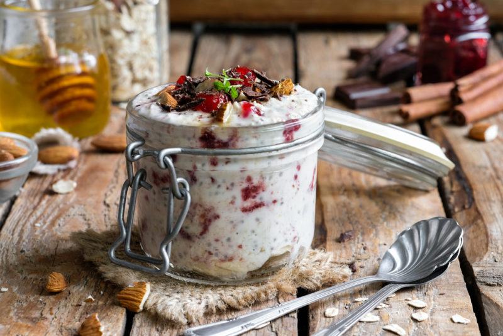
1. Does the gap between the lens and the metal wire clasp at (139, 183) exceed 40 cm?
Yes.
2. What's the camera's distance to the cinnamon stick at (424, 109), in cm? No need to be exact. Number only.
74
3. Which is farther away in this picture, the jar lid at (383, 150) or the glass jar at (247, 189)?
jar lid
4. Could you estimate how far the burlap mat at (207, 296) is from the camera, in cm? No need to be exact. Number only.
49
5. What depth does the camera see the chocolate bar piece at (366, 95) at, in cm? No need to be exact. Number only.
77
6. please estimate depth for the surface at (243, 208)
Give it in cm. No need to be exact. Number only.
48
